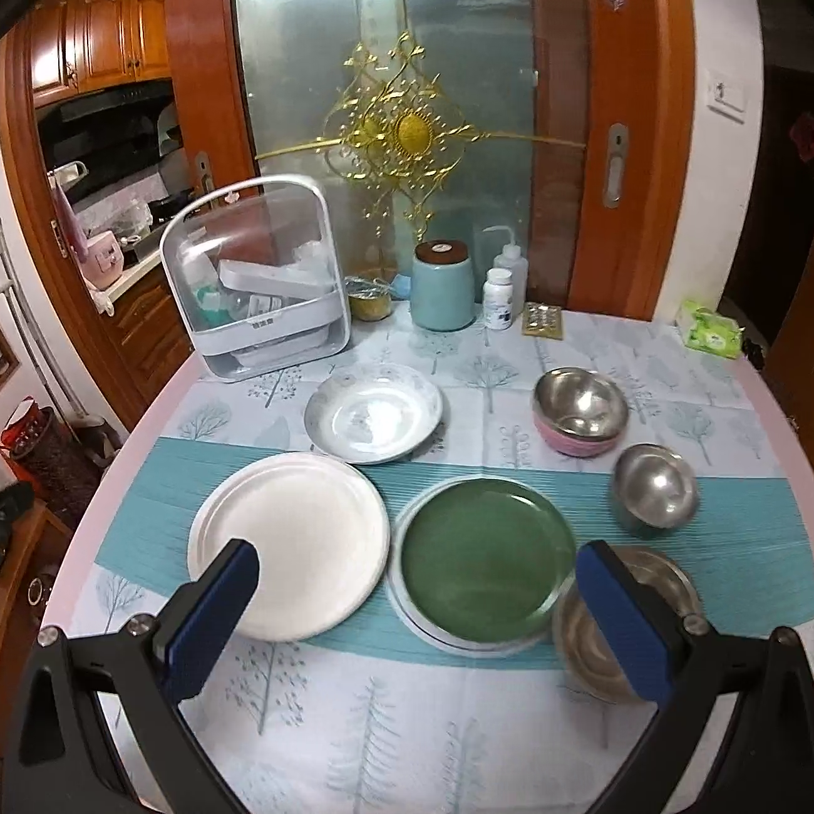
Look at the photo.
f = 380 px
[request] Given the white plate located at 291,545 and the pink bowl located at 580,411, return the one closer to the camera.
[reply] It's the white plate.
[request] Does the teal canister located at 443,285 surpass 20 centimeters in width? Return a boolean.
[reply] False
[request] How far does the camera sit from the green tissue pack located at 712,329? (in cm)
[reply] It's roughly 57.0 centimeters from the lens.
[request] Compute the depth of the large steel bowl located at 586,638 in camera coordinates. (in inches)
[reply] That's 11.6 inches.
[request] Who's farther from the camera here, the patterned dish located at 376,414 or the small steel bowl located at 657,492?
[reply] The patterned dish is the farther one.
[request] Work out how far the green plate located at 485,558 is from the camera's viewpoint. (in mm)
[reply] Roughly 367 millimeters from the viewpoint.
